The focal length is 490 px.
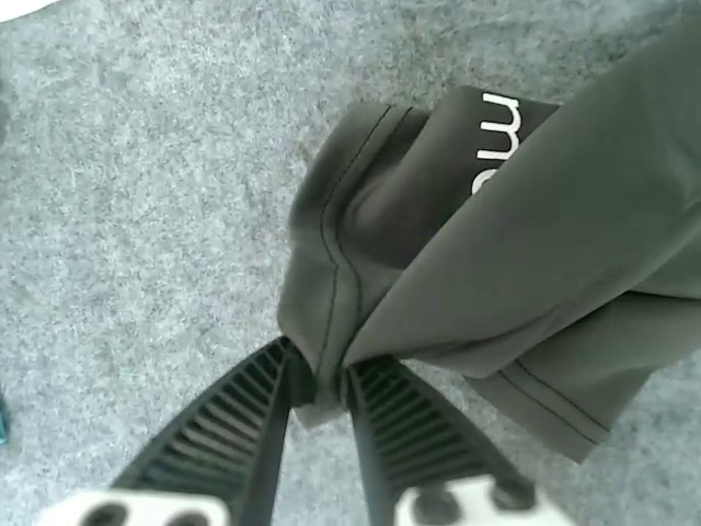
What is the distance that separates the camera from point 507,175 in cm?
13.4

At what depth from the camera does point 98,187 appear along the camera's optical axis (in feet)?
0.635

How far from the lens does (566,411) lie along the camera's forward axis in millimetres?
161

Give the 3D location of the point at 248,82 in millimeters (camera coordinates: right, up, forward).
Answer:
(-38, 68, 186)

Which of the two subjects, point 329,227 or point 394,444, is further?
point 329,227

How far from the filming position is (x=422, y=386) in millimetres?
109

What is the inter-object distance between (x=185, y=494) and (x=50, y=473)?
0.179 metres

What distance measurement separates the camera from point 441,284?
13.4 centimetres

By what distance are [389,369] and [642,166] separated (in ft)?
0.304

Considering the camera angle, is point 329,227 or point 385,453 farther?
point 329,227

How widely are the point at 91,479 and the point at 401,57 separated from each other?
0.215 metres

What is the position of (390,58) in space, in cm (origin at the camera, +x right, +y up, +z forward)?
(1.6, 7.6, 18.4)

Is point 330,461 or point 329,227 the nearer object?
point 329,227

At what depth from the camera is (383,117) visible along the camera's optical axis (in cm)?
16.6

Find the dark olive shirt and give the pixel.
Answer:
[527,251]

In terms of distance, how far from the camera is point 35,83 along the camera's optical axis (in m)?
0.188

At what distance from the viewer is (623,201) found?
0.141 m

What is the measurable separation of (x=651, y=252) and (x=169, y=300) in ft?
0.562
